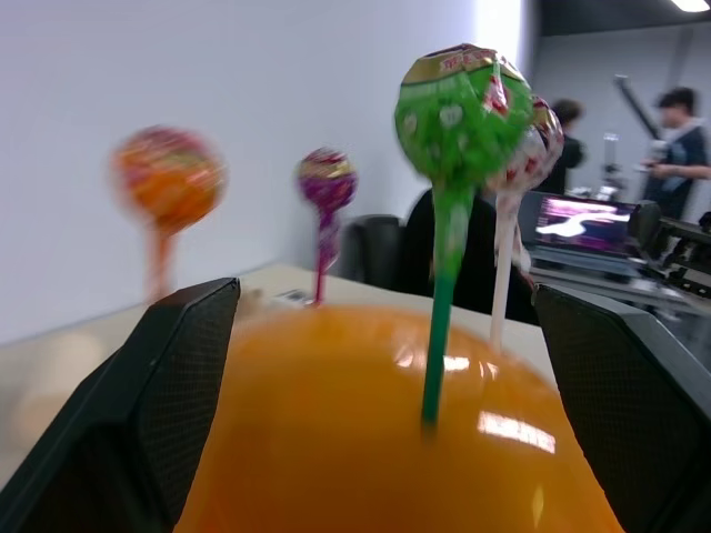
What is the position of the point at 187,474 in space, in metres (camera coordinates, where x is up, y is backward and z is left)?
(-0.034, -0.071, 0.028)

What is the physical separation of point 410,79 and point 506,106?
2.4 cm

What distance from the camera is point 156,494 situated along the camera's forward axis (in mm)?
63

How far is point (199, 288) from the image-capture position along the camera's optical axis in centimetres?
9.2

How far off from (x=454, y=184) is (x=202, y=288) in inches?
2.45

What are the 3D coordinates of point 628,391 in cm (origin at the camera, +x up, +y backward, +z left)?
(-2.0, -6.9, -4.3)

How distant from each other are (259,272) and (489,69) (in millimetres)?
739

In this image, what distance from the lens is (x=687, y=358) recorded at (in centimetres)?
6.6

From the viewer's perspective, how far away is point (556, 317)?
0.094m

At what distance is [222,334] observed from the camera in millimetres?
90

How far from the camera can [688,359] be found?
6.5cm

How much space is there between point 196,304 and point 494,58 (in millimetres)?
85

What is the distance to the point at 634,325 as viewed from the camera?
0.071m

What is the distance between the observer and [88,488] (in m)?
0.056

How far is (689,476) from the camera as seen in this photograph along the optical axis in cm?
5.9

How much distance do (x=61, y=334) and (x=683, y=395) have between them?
0.607 meters

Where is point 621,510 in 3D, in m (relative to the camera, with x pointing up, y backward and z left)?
(-0.040, -0.071, -0.044)
